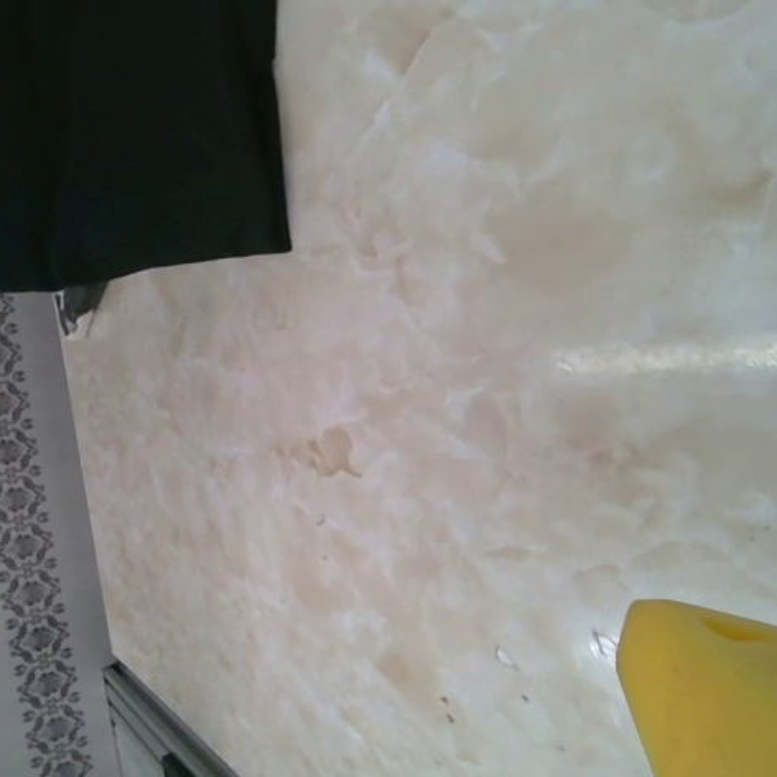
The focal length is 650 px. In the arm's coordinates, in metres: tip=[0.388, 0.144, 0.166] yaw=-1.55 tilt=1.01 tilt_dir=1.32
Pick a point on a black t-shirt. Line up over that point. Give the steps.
Black t-shirt: pixel (51, 135)
Going straight down, the gripper lands at: (764, 448)
Offset right in the picture ≈ -0.355 m
Offset up in the picture ≈ 0.119 m
Picture right, in the arm's axes = (cos(yaw), sin(yaw)) = (cos(-1.55), sin(-1.55)) = (0.021, -1.000)
Picture up, in the arm's axes = (-sin(yaw), cos(yaw)) = (1.000, 0.021)
Move = offset right × picture right + offset up × picture up = -0.355 × (0.021, -1.000) + 0.119 × (1.000, 0.021) = (0.112, 0.357) m
Goal = tip + move = (0.388, 0.144) + (0.112, 0.357) = (0.500, 0.501) m
Length of the move = √(0.112² + 0.357²) = 0.374 m
Lined up to begin with (within 0.02 m)? 0.374 ≥ 0.02, so no
